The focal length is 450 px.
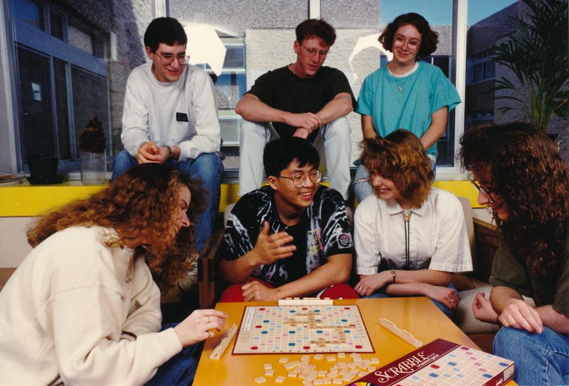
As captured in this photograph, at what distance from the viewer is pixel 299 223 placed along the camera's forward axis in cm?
216

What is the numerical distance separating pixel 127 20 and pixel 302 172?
2.53 meters

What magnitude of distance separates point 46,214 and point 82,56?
271 centimetres

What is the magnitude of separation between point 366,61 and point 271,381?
10.8ft

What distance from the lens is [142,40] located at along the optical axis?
3.71 meters

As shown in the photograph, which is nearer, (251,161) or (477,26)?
(251,161)

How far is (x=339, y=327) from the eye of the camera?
4.35 feet

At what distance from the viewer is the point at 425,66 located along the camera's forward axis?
2953 millimetres

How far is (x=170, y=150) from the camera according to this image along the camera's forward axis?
2662 mm

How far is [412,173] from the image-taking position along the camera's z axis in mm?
2082

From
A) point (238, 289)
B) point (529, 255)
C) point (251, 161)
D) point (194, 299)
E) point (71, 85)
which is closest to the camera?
point (529, 255)

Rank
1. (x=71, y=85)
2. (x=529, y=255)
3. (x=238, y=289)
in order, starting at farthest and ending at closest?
(x=71, y=85), (x=238, y=289), (x=529, y=255)

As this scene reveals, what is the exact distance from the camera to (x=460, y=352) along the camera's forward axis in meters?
1.14

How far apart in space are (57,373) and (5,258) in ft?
7.26

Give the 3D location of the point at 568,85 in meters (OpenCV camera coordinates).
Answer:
(2.01, -0.76, 3.20)

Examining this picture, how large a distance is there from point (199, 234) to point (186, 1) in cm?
219

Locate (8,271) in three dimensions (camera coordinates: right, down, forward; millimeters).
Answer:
(-1825, 518, 2996)

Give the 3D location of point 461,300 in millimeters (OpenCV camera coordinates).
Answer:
(805, 489, 2062)

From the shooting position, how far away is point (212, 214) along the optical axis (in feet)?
8.78

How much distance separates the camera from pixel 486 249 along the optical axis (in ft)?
8.11

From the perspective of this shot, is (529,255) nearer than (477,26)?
Yes

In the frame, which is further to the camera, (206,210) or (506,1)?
(506,1)

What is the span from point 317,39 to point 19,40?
2.25m
